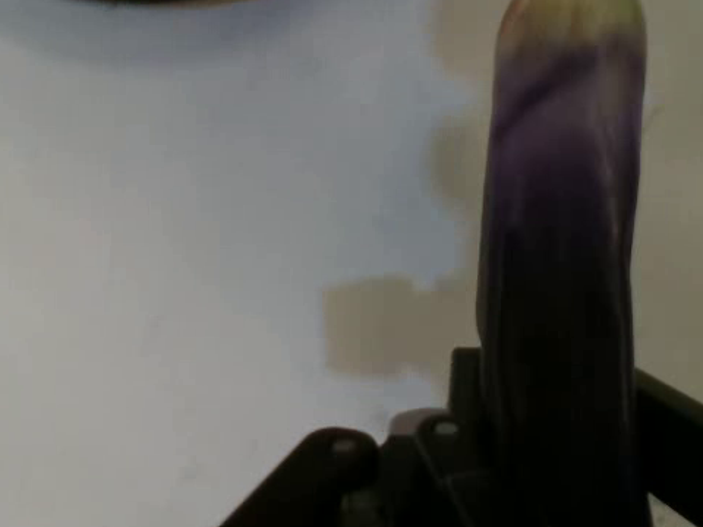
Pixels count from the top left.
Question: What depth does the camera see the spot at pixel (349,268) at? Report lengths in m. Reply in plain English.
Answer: The spot at pixel (349,268) has a depth from the camera of 0.275 metres.

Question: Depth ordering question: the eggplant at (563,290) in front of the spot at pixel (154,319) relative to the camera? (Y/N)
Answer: Y

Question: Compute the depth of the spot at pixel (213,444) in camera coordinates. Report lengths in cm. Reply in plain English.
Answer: From the viewpoint of this photo, the spot at pixel (213,444) is 30.5 centimetres away.

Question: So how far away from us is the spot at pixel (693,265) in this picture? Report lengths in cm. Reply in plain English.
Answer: The camera sees the spot at pixel (693,265) at a depth of 23.9 centimetres.

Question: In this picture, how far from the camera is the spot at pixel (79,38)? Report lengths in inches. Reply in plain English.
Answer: The spot at pixel (79,38) is at a depth of 11.5 inches.

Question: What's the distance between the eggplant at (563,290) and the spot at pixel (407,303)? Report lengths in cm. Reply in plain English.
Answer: The estimated distance from the spot at pixel (407,303) to the eggplant at (563,290) is 12.7 centimetres.

